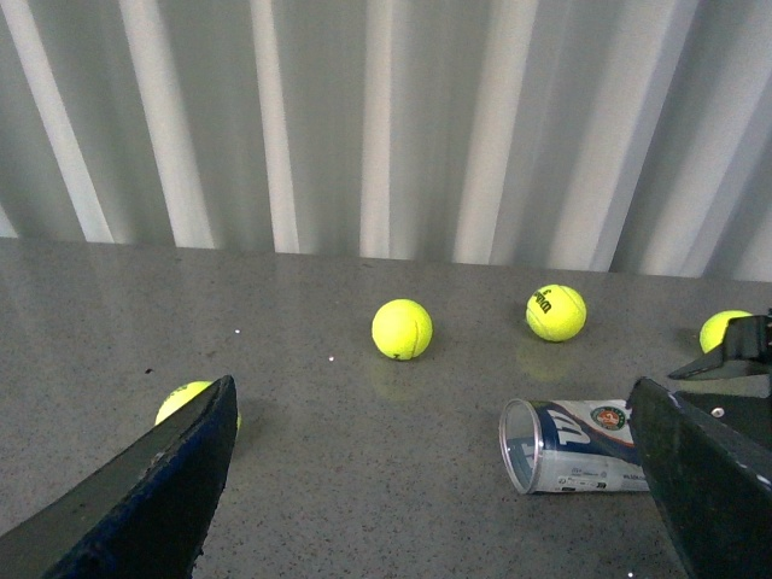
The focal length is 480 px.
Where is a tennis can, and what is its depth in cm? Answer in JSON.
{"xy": [573, 445], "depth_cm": 36.6}
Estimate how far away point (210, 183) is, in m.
0.710
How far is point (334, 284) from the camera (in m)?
0.682
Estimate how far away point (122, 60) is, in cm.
63.0
